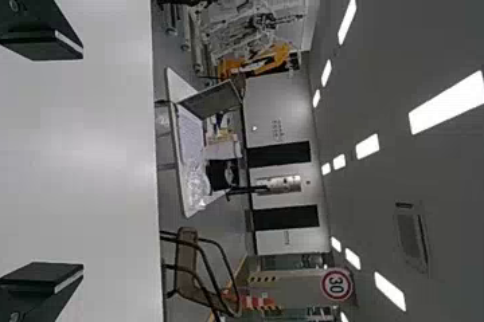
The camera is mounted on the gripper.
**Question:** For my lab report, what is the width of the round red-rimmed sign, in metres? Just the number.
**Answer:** 0.45

